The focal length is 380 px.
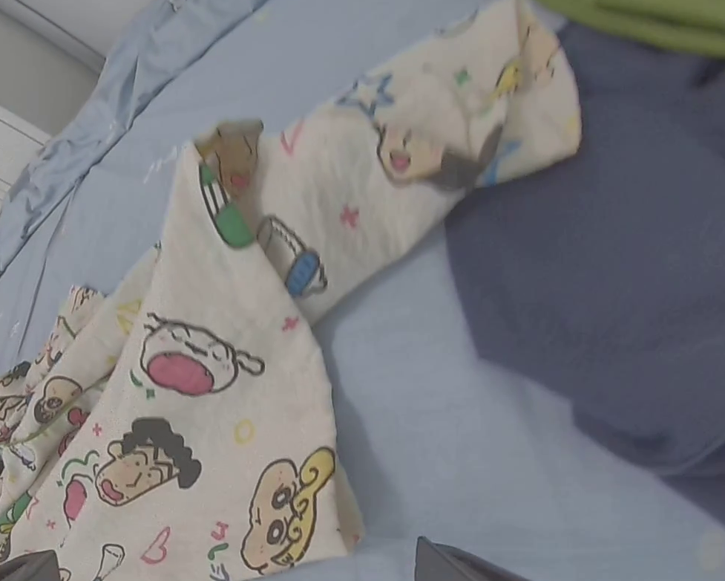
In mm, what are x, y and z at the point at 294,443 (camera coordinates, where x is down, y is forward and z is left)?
(58, 139, 24)

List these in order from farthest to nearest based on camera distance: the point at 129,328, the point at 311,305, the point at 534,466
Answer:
the point at 129,328, the point at 311,305, the point at 534,466

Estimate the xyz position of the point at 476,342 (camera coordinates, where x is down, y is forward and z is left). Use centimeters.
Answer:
(1.6, 13.0, -3.8)

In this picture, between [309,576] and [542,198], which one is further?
[542,198]

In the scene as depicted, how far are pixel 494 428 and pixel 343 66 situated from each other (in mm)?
244

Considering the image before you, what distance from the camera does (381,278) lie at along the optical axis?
0.164 meters

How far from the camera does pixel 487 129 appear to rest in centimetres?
13.5

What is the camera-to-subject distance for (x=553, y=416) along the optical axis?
0.367 ft

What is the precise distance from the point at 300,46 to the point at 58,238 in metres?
0.466

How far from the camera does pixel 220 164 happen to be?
151mm

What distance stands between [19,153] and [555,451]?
5.287 feet

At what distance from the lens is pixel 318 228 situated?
0.148 metres

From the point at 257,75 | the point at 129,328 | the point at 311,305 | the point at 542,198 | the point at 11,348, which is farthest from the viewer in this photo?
the point at 11,348

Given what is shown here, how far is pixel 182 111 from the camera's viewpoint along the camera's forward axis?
394mm

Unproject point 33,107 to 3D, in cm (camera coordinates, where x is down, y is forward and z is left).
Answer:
(-69.3, 94.9, 102.8)

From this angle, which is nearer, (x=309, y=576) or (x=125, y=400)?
(x=309, y=576)

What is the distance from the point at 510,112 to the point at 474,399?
9.9 cm

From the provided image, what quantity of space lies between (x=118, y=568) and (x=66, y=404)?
0.392 feet

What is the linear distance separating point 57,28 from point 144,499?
1794 mm

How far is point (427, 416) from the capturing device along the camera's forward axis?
0.129m

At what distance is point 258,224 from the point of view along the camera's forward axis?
150 millimetres

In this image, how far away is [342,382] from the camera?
0.490 ft

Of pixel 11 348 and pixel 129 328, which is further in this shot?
pixel 11 348
